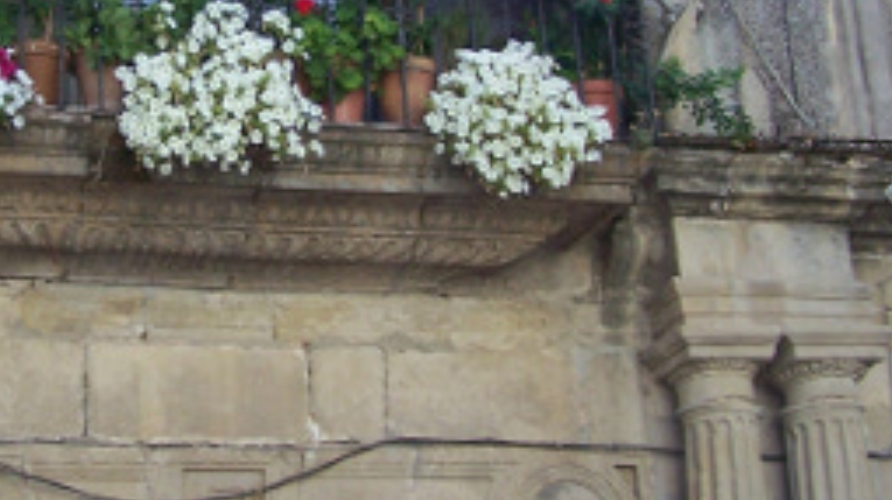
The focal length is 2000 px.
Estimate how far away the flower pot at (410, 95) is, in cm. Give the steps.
Edge pixels: (407, 54), (407, 126)
Actual size ~ 24.9 cm
Size in the image = 126 - 54 = 72 px
Distance = focal length * actual size / size in the image = 2000 * 24.9 / 72 = 691.7 cm
